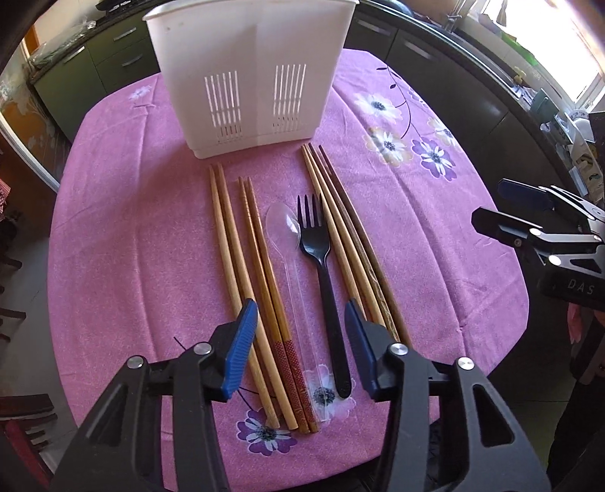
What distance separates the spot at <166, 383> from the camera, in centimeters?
6.1 cm
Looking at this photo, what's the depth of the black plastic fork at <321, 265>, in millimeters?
184 mm
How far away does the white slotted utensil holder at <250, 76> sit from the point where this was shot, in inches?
5.3 in
